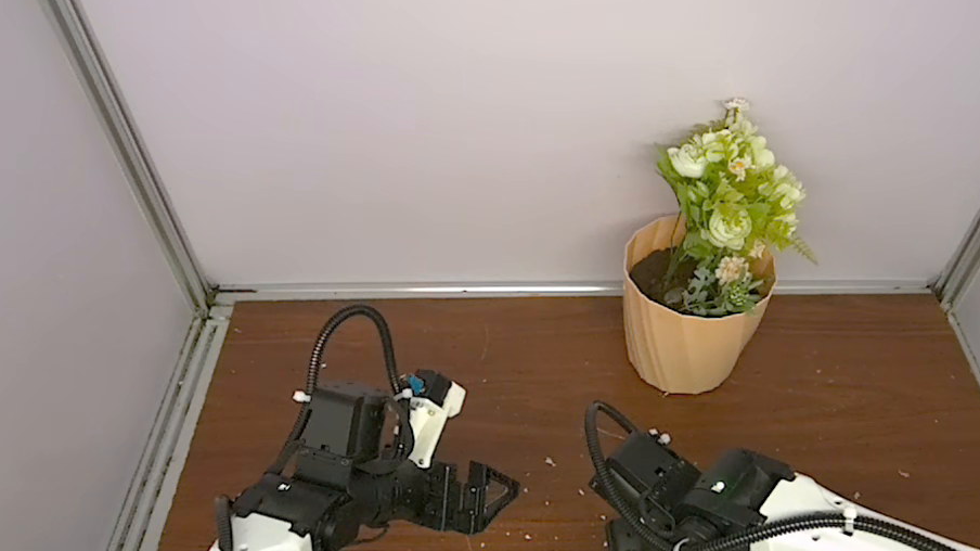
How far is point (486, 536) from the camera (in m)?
0.97
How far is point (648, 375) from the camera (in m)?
1.09
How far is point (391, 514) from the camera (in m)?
0.71
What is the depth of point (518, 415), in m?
1.09
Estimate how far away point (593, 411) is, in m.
0.69
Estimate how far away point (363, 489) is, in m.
0.69
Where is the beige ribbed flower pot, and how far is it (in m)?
(678, 353), 1.009 m
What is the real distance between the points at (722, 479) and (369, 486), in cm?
30.8
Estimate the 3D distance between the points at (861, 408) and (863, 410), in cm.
0.8
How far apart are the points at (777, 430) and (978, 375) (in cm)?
36.9
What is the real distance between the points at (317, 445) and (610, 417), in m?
0.27
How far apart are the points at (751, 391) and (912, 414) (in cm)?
21.4
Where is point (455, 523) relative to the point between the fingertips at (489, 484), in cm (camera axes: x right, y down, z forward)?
-2.7, 2.2, -9.4
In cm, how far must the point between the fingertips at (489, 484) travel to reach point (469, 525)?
10.4
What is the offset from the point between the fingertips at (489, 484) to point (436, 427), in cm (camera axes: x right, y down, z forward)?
-4.8, -6.5, -6.9
